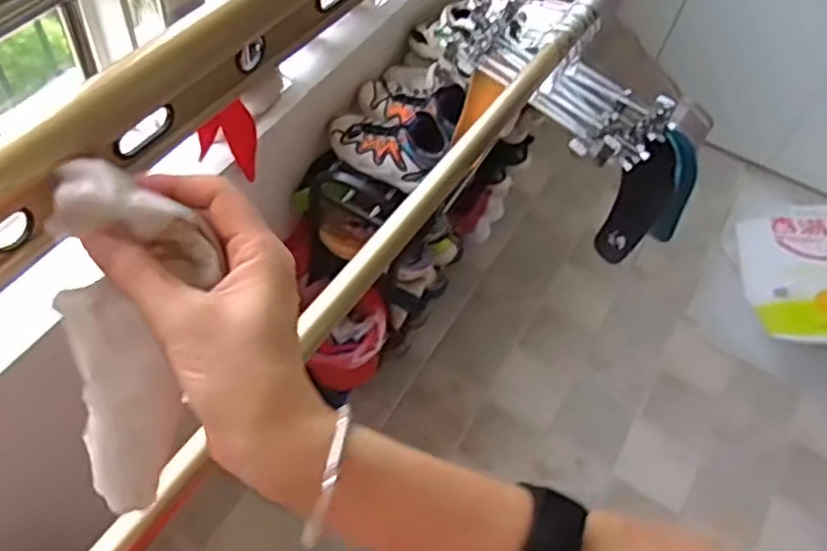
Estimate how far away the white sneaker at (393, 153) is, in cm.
120.9
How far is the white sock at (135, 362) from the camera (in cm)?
28.7
